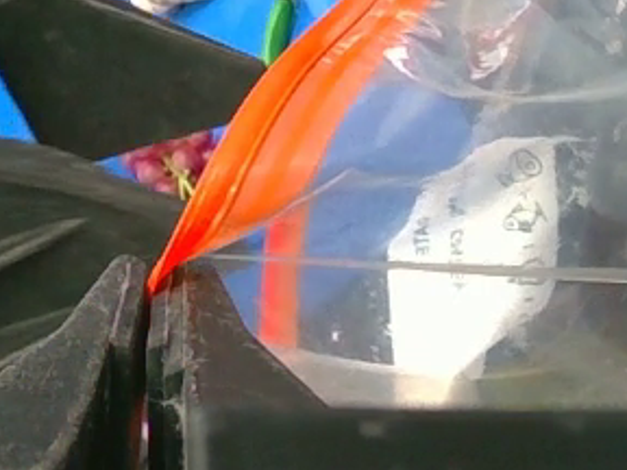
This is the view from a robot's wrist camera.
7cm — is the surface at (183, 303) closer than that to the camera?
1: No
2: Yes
1
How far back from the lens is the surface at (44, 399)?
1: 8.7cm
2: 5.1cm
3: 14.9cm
1
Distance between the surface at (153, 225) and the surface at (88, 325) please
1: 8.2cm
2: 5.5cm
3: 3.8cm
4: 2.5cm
1
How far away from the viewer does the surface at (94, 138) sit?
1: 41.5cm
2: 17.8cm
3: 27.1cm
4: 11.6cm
3
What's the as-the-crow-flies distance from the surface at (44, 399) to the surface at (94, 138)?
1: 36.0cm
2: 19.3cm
2
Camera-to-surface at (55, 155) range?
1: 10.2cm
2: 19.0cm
2
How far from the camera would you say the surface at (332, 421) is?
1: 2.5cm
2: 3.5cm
2
